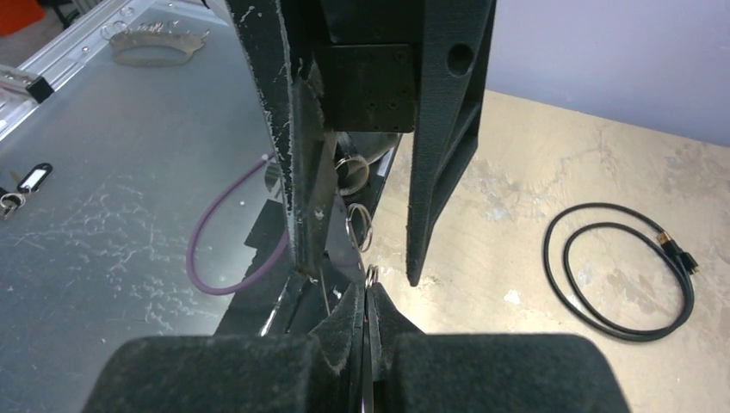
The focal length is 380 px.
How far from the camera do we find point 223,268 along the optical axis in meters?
0.41

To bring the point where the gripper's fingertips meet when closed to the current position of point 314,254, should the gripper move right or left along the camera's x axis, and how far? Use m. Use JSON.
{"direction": "left", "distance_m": 0.021}

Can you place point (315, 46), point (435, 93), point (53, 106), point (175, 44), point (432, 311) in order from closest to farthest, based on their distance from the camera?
point (435, 93) < point (315, 46) < point (432, 311) < point (53, 106) < point (175, 44)

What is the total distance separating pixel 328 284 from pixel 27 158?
1.425 ft

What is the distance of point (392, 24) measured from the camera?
133 mm

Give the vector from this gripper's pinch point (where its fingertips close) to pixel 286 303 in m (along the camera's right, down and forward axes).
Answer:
(-0.090, 0.072, 0.251)

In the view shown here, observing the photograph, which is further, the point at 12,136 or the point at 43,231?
the point at 12,136

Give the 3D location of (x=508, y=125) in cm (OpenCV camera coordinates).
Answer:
(20.5, -13.0, 56.0)

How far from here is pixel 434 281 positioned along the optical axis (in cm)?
42.4

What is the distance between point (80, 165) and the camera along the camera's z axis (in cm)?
47.9

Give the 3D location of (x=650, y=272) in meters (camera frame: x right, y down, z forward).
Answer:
(0.332, 0.073, 0.441)

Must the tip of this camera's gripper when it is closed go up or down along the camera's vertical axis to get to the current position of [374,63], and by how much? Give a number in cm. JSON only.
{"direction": "up", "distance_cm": 8.3}

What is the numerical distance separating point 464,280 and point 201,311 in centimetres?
28.7

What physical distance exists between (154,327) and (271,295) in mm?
119

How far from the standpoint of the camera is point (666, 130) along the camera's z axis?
0.58m

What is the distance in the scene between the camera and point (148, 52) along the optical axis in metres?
0.60

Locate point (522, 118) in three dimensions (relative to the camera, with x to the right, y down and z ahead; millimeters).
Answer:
(229, -142, 569)

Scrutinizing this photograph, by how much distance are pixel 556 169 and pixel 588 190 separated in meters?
0.05

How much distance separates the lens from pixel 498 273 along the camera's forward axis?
1.422 ft

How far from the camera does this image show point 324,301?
400 millimetres

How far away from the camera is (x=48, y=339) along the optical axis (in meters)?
0.37

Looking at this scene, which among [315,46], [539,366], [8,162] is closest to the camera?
[539,366]

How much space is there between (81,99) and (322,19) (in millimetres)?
582

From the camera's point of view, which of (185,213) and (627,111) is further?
(627,111)

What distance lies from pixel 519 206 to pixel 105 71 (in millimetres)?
649

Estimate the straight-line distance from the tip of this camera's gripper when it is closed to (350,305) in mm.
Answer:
41

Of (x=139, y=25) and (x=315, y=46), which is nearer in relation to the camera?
(x=315, y=46)
